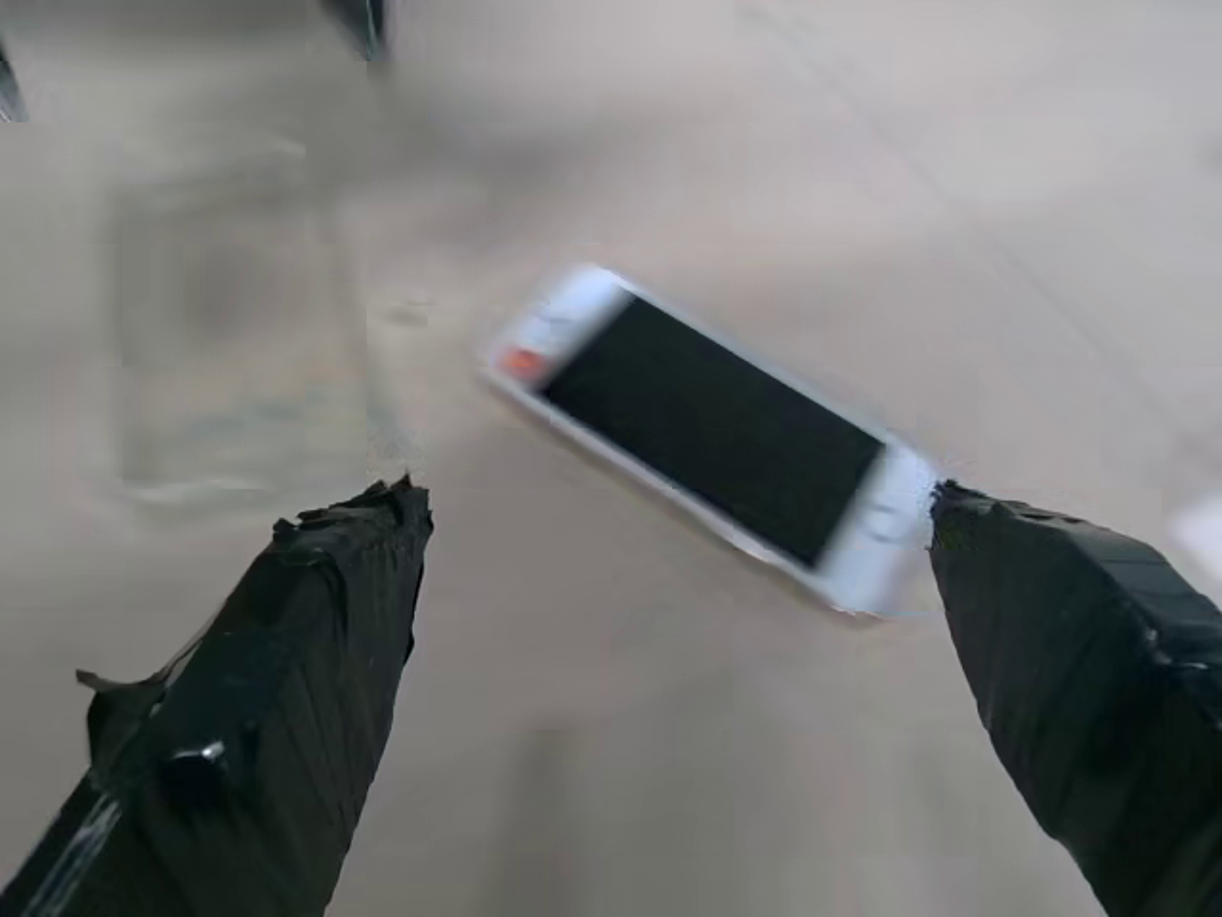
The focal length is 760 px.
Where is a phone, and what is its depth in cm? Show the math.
Position in the image: (716, 430)
Endpoints: (526, 313), (914, 554)
Span in the image = √((914 − 526)² + (554 − 313)²) = 457 px
Actual span ≈ 11.9 cm
Depth = focal length × actual span ÷ span in the image = 760 × 11.9 ÷ 457 = 19.8 cm
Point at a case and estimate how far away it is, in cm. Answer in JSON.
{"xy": [239, 325], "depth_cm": 20.1}
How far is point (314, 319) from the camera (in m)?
0.20
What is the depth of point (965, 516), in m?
0.09
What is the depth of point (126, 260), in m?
0.21
